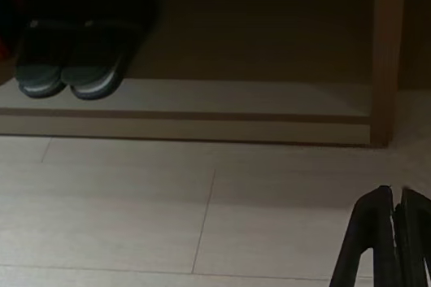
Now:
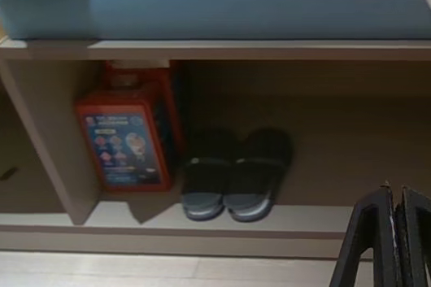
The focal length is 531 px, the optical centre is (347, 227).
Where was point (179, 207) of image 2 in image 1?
[15, 82]
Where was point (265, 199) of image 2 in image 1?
[110, 72]
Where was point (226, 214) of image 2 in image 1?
[67, 90]
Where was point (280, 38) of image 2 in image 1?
out of view
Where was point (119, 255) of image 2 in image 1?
out of view
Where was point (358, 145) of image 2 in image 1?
[232, 2]
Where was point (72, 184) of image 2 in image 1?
out of view
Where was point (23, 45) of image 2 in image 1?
out of view
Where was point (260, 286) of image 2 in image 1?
[111, 172]
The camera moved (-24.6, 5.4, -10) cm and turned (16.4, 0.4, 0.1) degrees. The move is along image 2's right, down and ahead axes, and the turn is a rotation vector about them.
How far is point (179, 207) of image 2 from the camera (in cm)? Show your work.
Match in image 1: (15, 82)
Lens distortion: small
Corrected for the turn = (15, 82) rotated by (-16.4, -0.4, -0.1) degrees = (21, 238)
Shift in x = 21 − 179 = -158 px
Pixels from centre = 21 − 347 = -326 px
Depth = (focal length × move right − pixels from centre × move ahead) / shift = (531 × (-24.6) − (-326) × (-10)) / (-158) = (-13062.6 − 3260) / (-158) = -16322.6 / (-158) = 103.3 cm
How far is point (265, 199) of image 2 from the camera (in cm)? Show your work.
Match in image 1: (110, 72)
Lens distortion: small
Corrected for the turn = (110, 72) rotated by (-16.4, -0.4, -0.1) degrees = (115, 228)
Shift in x = 115 − 265 = -150 px
Pixels from centre = 115 − 347 = -232 px
Depth = (focal length × move right − pixels from centre × move ahead) / shift = (531 × (-24.6) − (-232) × (-10)) / (-150) = (-13062.6 − 2320) / (-150) = -15382.6 / (-150) = 102.6 cm
